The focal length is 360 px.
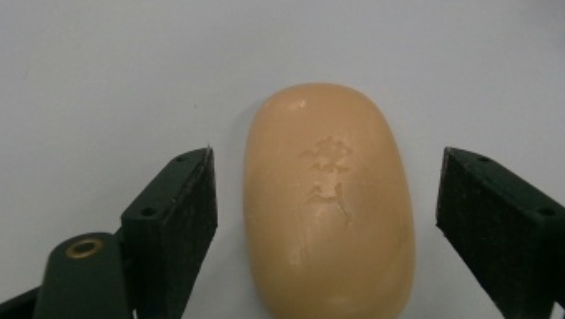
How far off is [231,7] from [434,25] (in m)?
0.105

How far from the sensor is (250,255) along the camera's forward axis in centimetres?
12.0

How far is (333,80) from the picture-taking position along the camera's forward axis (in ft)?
0.546

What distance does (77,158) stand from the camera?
148 millimetres

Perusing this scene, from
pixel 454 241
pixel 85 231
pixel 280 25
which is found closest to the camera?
pixel 454 241

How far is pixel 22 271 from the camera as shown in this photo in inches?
5.11

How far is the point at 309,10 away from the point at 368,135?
0.298 feet

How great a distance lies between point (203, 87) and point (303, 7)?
0.227 feet

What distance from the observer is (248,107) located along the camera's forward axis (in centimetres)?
16.0

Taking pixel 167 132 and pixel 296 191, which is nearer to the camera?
pixel 296 191

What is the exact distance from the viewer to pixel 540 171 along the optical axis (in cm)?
14.9

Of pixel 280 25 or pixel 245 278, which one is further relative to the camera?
pixel 280 25

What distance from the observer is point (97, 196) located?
14.2cm

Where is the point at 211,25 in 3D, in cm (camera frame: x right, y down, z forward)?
(-3.5, -6.7, 17.9)

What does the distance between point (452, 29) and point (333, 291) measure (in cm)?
14.8

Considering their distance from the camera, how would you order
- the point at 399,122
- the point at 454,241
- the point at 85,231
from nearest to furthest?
the point at 454,241, the point at 85,231, the point at 399,122

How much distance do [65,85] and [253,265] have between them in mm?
120

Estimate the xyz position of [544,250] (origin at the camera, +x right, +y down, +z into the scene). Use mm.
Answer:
(48, 17, 65)

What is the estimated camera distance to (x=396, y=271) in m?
0.111

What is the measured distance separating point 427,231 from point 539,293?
0.070 meters

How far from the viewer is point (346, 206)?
11.5cm

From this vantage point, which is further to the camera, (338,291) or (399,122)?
(399,122)

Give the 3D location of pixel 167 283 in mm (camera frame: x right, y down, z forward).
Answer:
(-22, 23, 69)
